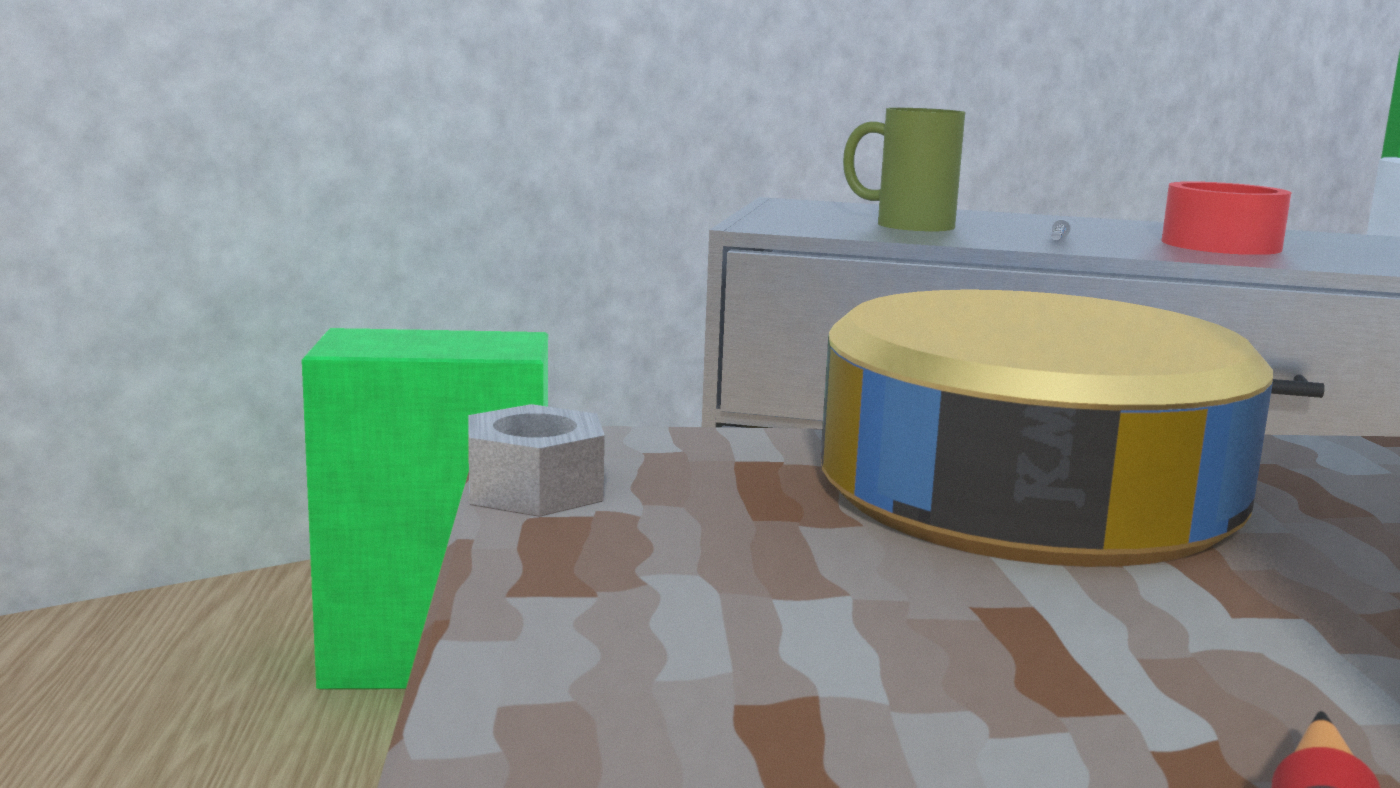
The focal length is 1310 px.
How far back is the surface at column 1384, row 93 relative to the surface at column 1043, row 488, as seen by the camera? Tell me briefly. 140.3 in, approximately.
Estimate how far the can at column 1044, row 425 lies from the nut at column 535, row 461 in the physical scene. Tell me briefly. It's about 3.6 in.
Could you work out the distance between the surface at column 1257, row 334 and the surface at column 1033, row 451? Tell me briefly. Roughly 33.8 in.
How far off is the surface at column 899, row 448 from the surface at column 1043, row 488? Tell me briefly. That's roughly 1.0 in.
